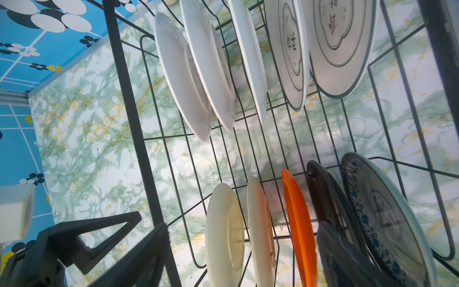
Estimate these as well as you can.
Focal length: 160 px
Query: Does the cream plates near (x=223, y=228) appear on the left or right relative to the tool tip?
Result: left
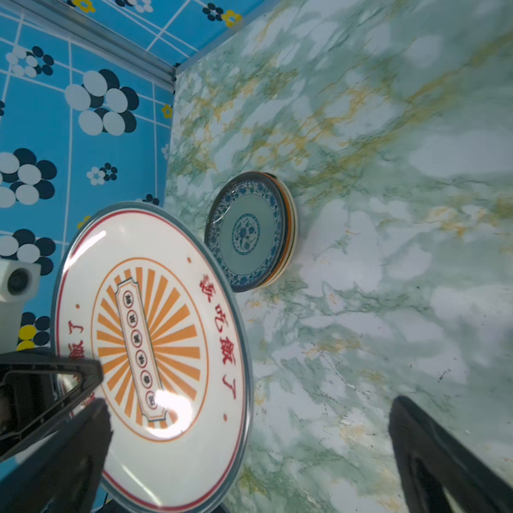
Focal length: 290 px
Query: Does the large white plate near (x=153, y=346) appear on the left or right relative to the tool tip?
Result: left
